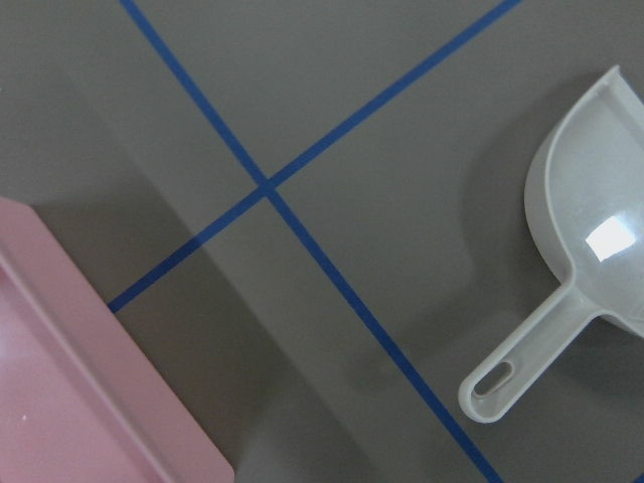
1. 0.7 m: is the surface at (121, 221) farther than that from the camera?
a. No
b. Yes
a.
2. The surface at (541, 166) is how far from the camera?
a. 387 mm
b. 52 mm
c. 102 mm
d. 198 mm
a.
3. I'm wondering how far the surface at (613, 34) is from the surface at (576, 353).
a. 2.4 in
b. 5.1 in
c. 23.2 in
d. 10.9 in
d.
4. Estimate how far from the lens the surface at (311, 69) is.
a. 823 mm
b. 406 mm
b.
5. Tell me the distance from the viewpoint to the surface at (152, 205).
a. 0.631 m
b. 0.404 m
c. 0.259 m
b.
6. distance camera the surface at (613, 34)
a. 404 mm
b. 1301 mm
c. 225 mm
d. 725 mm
a.
